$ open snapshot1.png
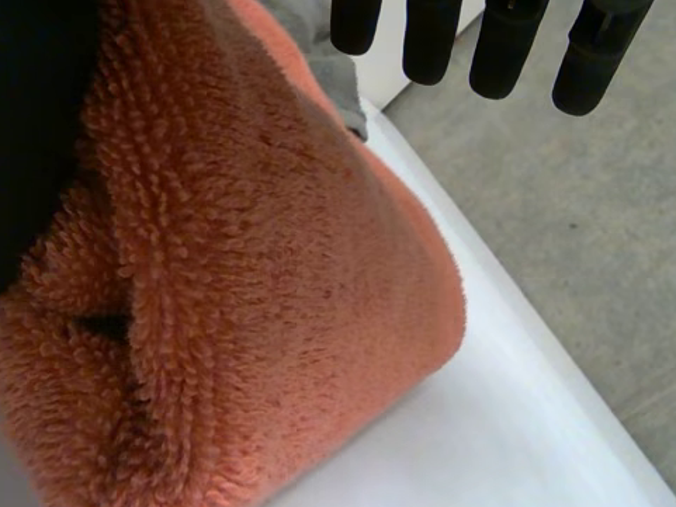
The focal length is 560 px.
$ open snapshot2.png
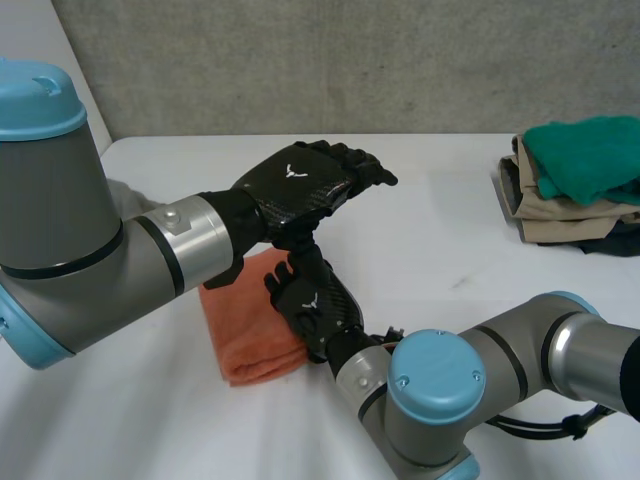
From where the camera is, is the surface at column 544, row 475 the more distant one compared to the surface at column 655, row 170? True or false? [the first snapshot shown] False.
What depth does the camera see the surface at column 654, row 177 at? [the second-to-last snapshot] 64.4 centimeters.
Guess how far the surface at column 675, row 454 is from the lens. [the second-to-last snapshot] 56.4 centimeters.
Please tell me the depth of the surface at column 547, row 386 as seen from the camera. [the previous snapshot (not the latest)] 42.7 centimeters.
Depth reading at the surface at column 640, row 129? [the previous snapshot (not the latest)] 66.7 centimeters.
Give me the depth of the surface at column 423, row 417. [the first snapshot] 22.9 centimeters.
